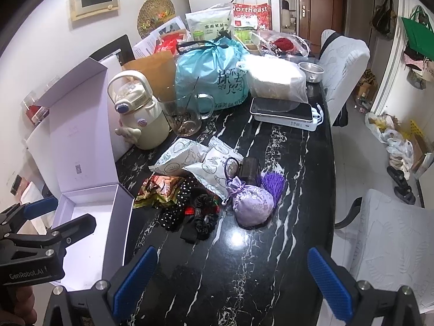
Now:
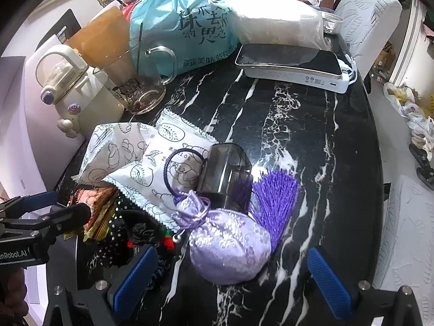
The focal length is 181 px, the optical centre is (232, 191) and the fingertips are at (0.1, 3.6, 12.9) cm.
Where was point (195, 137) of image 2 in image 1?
[234, 153]
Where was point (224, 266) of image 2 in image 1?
[253, 209]
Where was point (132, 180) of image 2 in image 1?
[202, 170]
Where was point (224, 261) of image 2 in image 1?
[253, 206]
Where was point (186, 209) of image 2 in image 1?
[234, 184]
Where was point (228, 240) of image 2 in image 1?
[255, 197]
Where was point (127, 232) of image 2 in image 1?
[190, 202]
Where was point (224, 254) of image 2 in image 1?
[254, 202]
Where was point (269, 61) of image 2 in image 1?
[269, 110]
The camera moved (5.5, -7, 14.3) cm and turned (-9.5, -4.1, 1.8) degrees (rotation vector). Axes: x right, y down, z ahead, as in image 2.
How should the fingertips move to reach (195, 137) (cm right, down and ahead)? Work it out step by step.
Match in image 1: (234, 153)
Lens distortion: small
Without the rotation = (234, 153) rotated by (9.5, 4.1, -1.8) degrees = (246, 120)
Shift in x = 246 - 195 = 51 px
Pixels from centre = 246 - 232 = 14 px
Depth = (focal length * move right - pixels from centre * move ahead) / shift = (181 * 5.5 - 14 * 14.3) / 51 = (995.5 - 200.2) / 51 = 795.3 / 51 = 15.6 cm
Right of the camera ≈ -3.4 cm
Down from the camera ≈ -4.9 cm
Offset = (right, down, depth) - fingertips = (-3.4, -4.9, 15.6) - (0.1, 3.6, 12.9) = (-3.5, -8.5, 2.7) cm
Would the fingertips close on that exact spot? no
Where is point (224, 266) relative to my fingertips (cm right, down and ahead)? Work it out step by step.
Match in image 1: (253, 209)
Lens distortion: small
Without the rotation = (253, 209) rotated by (9.5, 4.1, -1.8) degrees = (266, 178)
Shift in y = 178 - 266 = -88 px
Pixels from centre = 178 - 191 = -13 px
Depth = (focal length * move down - pixels from centre * move ahead) / shift = (181 * (-7) - (-13) * 14.3) / (-88) = (-1267 - (-185.9)) / (-88) = -1081.1 / (-88) = 12.3 cm
Right of the camera ≈ -0.6 cm
Down from the camera ≈ 5.4 cm
Offset = (right, down, depth) - fingertips = (-0.6, 5.4, 12.3) - (0.1, 3.6, 12.9) = (-0.7, 1.8, -0.6) cm
Would the fingertips close on that exact spot? maybe
